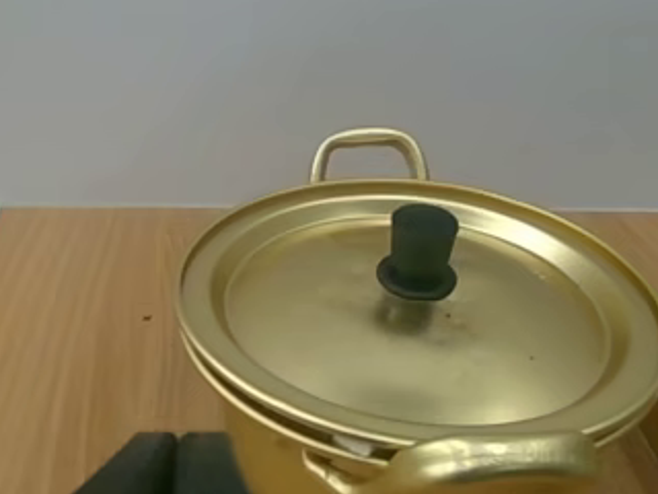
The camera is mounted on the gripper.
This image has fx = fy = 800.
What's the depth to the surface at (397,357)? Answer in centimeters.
~25.3 centimeters

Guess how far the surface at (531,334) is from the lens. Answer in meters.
~0.270 meters

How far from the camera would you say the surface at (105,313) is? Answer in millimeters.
~389 millimeters

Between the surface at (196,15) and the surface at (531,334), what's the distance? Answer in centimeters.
~26.1 centimeters

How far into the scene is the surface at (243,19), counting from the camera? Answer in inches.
~17.0 inches

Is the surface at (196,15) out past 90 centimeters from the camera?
no

